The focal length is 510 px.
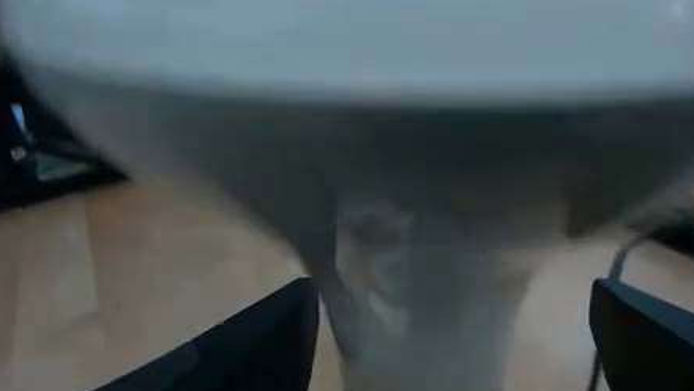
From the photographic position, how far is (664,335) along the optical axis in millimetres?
74

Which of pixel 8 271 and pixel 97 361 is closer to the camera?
pixel 97 361

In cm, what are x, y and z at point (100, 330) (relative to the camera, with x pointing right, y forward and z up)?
(-13.7, 30.1, -7.6)

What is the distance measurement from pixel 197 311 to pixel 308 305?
0.223 metres

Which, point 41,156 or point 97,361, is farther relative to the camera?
point 41,156

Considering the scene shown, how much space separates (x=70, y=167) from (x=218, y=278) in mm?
258

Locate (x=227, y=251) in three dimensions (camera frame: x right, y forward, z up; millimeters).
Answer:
(-81, 365, -39)

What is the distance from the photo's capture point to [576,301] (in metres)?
0.258

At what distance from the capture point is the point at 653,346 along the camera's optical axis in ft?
0.252

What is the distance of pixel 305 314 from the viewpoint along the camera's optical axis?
0.096 metres

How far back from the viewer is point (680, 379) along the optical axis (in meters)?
0.070

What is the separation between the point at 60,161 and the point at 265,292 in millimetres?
308

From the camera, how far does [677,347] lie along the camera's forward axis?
0.233 ft

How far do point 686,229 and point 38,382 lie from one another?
35.8cm

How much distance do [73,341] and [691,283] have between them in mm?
340

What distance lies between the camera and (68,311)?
32.3 centimetres

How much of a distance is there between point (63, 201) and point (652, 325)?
1.689 feet

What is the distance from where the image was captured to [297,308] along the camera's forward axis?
91 millimetres

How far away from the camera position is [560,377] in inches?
8.42

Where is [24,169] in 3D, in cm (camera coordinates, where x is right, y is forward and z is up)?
(-28.9, 49.6, 2.3)

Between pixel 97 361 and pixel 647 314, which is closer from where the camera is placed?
pixel 647 314

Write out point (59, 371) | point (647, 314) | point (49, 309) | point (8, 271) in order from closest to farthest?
point (647, 314), point (59, 371), point (49, 309), point (8, 271)

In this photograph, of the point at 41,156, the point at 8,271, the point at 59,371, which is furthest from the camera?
the point at 41,156
